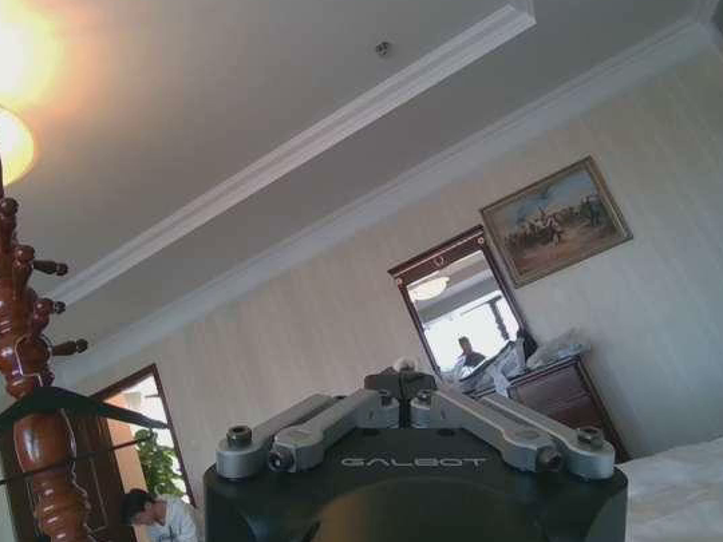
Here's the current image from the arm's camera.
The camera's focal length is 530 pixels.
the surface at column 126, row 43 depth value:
6.6 feet
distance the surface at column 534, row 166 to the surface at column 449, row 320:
4.0 feet
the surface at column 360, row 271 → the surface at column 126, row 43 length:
7.8 feet
